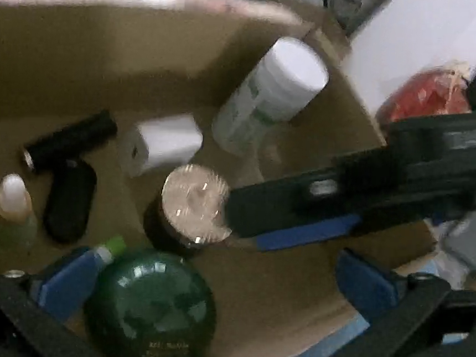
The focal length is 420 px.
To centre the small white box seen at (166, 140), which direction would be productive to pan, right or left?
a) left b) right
a
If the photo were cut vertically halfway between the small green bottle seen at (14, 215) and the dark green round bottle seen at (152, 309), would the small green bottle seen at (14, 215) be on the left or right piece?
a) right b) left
b
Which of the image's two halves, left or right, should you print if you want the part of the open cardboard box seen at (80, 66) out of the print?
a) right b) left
a
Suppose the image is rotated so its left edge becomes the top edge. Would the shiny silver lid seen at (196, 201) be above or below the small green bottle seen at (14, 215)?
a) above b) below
b
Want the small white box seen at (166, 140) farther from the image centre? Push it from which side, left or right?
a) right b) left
a
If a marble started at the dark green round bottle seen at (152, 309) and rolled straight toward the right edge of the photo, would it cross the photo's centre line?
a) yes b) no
a
